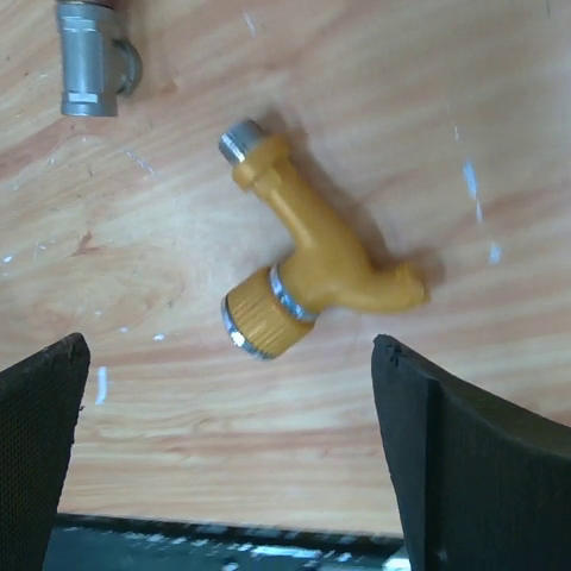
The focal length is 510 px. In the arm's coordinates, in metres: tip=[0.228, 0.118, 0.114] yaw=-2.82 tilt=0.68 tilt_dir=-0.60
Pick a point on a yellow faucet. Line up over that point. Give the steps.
Yellow faucet: pixel (328, 276)
Spot straight below the gripper: (323, 271)
Gap right in the image ≈ 0.003 m
Gap up in the image ≈ -0.002 m
Image right, in the arm's axes = (cos(yaw), sin(yaw)) = (cos(-2.82), sin(-2.82)) = (-0.949, -0.316)
Image up, in the arm's axes = (-sin(yaw), cos(yaw)) = (0.316, -0.949)
Move = gap right * image right + gap up * image up = 0.003 * (-0.949, -0.316) + (-0.002) * (0.316, -0.949) = (-0.003, 0.001) m
New position = tip + move = (0.228, 0.118) + (-0.003, 0.001) = (0.225, 0.119) m
Distance to move = sqrt((-0.003)^2 + 0.001^2) = 0.003 m
Lined up before moving (within 0.02 m)? 0.003 < 0.02, so yes
